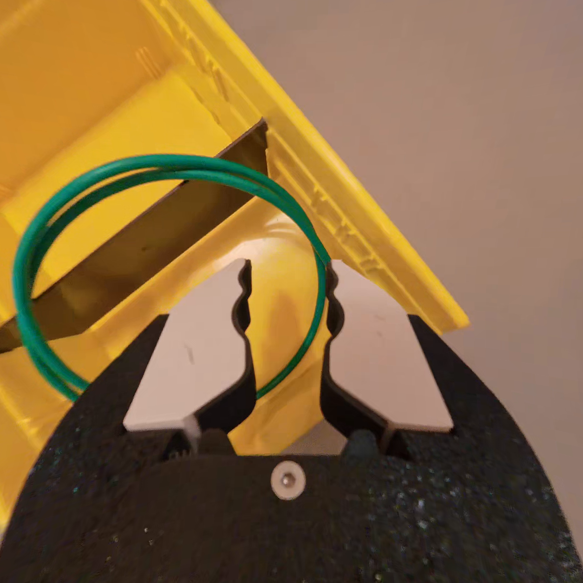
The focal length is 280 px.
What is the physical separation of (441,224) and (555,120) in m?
0.119

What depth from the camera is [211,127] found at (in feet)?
0.743

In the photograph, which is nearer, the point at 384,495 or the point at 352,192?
the point at 384,495

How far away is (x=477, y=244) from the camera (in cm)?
22.1

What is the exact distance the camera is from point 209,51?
0.476 ft

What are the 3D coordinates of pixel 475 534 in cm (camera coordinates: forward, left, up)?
(4.4, -2.8, -3.7)

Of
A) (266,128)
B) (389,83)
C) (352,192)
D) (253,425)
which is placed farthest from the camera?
(389,83)

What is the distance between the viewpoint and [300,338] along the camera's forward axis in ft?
0.734

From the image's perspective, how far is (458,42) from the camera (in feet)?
0.728

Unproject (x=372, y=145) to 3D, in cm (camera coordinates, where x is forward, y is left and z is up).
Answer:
(22.4, -6.4, 11.7)

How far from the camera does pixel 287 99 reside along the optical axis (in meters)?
0.122

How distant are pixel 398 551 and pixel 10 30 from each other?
279mm

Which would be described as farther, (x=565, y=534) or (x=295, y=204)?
(x=295, y=204)

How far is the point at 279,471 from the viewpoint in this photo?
5.2 centimetres

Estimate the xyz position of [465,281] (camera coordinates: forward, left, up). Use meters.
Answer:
(0.221, -0.136, 0.008)

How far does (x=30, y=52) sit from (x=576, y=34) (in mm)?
389

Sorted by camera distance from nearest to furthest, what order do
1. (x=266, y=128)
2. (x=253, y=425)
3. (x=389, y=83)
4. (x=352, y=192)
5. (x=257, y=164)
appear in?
(x=352, y=192) < (x=266, y=128) < (x=257, y=164) < (x=253, y=425) < (x=389, y=83)

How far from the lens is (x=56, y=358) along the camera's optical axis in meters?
0.146

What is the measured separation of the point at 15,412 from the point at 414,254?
8.40 inches

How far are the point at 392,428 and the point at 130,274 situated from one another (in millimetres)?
190

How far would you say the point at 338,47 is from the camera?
225 mm

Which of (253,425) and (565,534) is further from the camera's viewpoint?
(253,425)

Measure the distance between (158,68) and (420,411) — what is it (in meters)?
0.292
